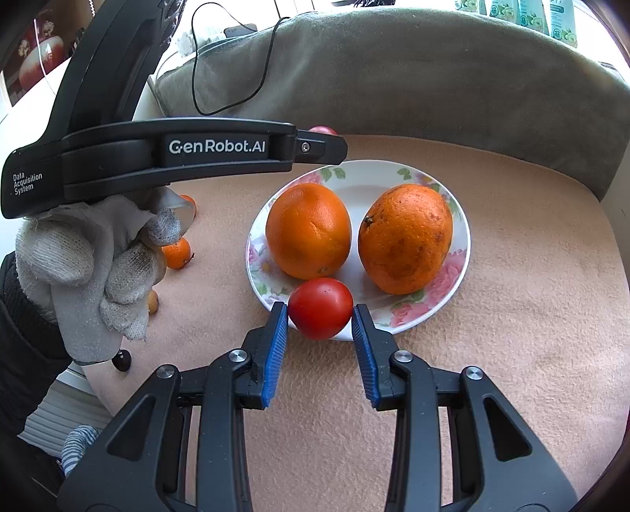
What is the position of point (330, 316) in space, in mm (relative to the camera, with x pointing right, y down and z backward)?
(6, 31, -110)

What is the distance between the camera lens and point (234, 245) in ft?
0.818

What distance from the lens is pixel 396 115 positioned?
254 millimetres

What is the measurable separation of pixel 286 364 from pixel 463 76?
323 millimetres

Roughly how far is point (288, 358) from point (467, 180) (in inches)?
9.73

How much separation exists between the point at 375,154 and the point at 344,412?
0.271 meters

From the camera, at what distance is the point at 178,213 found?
106 mm

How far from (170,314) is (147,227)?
0.156m

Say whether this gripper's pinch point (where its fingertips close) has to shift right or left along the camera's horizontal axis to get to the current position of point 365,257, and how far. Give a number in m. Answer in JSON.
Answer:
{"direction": "right", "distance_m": 0.029}

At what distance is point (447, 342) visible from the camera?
5.49 inches

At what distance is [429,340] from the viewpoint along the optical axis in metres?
0.144

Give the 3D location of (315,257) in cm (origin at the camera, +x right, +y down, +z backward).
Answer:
(-0.1, 0.6, -15.9)

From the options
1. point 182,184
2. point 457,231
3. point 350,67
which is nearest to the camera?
point 457,231

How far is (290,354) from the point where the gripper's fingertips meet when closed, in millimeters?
54

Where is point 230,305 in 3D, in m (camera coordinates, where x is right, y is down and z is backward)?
(-0.075, 0.050, -0.200)

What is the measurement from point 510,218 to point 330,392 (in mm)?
225

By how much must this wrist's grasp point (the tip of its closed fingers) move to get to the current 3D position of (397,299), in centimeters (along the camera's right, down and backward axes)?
(5.3, -0.2, -2.7)

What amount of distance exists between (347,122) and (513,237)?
0.238 meters

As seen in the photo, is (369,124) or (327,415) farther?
(369,124)

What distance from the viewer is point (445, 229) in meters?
0.125

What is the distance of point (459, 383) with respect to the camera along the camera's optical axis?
0.208ft

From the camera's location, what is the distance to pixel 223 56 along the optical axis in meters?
0.255

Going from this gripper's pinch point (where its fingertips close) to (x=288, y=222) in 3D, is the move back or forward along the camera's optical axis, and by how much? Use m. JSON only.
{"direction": "forward", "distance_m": 0.033}

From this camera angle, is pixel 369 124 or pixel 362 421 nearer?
pixel 362 421

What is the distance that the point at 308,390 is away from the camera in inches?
5.57

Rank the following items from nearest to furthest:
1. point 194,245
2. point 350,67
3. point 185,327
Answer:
point 185,327 < point 350,67 < point 194,245

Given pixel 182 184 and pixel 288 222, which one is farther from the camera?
pixel 182 184
